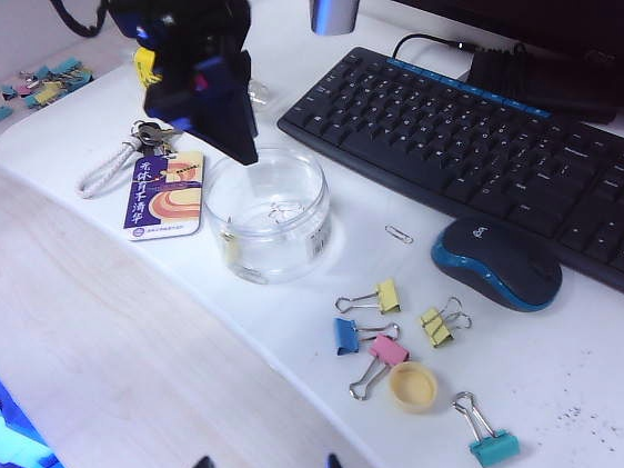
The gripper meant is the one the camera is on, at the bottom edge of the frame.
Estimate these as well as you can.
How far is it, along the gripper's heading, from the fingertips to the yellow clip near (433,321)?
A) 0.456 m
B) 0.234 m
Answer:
B) 0.234 m
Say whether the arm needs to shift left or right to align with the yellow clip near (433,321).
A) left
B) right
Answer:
B) right
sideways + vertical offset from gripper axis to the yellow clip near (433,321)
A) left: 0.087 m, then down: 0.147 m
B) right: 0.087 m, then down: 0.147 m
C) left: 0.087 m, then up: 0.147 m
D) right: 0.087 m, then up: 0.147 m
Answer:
B) right: 0.087 m, then down: 0.147 m
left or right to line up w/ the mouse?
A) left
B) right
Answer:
B) right
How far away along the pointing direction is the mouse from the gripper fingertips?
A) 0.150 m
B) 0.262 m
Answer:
B) 0.262 m
